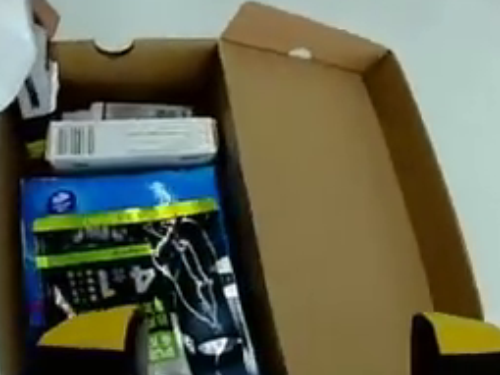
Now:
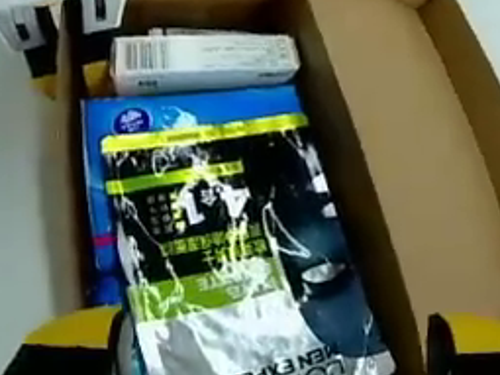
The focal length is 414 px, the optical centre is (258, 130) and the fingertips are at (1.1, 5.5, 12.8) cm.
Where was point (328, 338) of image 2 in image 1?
out of view
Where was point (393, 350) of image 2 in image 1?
out of view
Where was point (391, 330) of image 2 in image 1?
out of view
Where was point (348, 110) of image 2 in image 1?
[248, 199]
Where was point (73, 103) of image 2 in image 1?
[13, 183]
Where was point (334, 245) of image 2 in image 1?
[232, 321]
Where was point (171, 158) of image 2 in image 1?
[91, 238]
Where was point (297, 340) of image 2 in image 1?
out of view
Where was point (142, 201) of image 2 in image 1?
[63, 275]
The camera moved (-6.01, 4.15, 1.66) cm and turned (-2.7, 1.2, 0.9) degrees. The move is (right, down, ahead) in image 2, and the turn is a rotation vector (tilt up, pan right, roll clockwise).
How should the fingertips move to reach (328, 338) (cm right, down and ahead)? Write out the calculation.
Same point in image 1: out of view, so can't triangulate
Estimated depth ≈ 19.0 cm
Right of the camera ≈ 3.6 cm
Down from the camera ≈ 10.6 cm
Offset = (right, down, depth) - fingertips = (3.6, 10.6, 19.0) - (1.1, 5.5, 12.8) = (2.5, 5.1, 6.2) cm
Would the fingertips close on that exact spot? no
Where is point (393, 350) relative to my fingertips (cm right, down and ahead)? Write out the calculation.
Same point in image 1: out of view, so can't triangulate
Estimated depth ≈ 18.9 cm
Right of the camera ≈ 7.1 cm
Down from the camera ≈ 11.6 cm
Offset = (right, down, depth) - fingertips = (7.1, 11.6, 18.9) - (1.1, 5.5, 12.8) = (6.0, 6.1, 6.1) cm
Would the fingertips close on that exact spot? no
